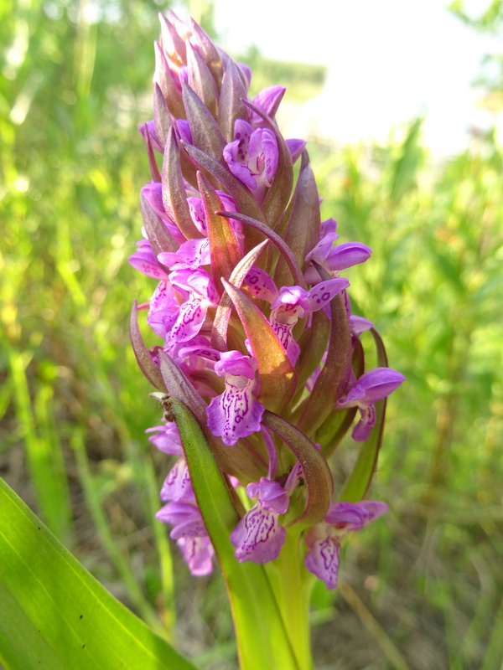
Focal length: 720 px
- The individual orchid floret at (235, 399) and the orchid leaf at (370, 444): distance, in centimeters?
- 2.9 cm
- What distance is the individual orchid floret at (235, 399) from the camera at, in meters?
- About 0.103 m.
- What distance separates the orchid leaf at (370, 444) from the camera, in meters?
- It's 0.119 m away.
